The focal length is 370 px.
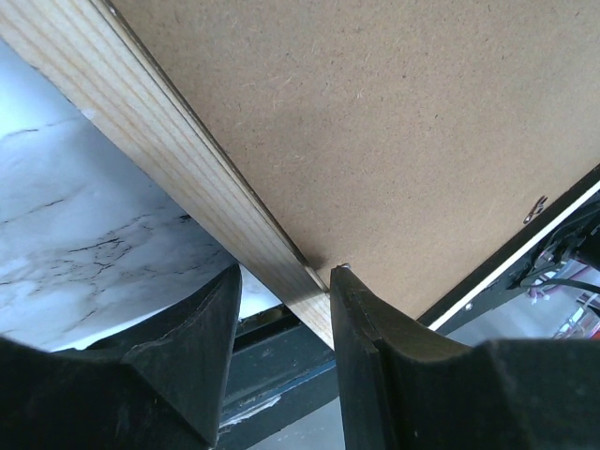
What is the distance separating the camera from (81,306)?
0.399ft

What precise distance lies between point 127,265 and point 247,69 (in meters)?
0.075

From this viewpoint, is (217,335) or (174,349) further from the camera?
(217,335)

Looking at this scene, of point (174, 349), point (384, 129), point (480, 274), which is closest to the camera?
point (174, 349)

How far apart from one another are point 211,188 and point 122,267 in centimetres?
4.7

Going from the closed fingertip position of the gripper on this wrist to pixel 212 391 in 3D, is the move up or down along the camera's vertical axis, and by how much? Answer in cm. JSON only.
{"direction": "down", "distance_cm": 2.2}

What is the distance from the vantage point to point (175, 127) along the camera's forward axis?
3.40 inches

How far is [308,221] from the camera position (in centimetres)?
14.0

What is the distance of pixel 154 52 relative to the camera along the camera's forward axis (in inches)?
3.18

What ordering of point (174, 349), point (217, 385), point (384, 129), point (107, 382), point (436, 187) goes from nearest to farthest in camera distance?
point (107, 382) → point (174, 349) → point (217, 385) → point (384, 129) → point (436, 187)

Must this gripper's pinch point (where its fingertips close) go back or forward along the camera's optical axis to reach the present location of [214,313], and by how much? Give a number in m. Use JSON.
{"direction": "back", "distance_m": 0.048}

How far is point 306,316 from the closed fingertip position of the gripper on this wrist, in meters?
0.026

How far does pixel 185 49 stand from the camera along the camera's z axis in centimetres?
8.4

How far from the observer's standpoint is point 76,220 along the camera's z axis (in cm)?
10.4

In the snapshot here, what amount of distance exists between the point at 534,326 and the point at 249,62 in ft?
2.192

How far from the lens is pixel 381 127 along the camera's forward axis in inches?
5.07

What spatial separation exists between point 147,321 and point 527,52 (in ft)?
0.548

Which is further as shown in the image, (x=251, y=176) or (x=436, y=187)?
(x=436, y=187)

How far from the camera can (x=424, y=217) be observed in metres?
0.180

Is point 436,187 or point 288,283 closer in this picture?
point 288,283

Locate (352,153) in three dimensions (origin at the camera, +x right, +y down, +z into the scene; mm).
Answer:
(18, -27, 130)

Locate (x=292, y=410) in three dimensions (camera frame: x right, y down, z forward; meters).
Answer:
(-0.008, 0.132, 0.267)

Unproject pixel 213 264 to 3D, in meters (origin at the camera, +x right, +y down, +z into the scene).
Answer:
(-0.035, 0.014, 0.142)

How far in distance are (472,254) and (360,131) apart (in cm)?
15.6

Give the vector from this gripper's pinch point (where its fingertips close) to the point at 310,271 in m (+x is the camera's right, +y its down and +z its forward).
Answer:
(0.010, -0.001, 0.003)

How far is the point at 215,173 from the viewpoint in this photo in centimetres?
9.9

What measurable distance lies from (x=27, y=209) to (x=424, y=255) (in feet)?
0.587
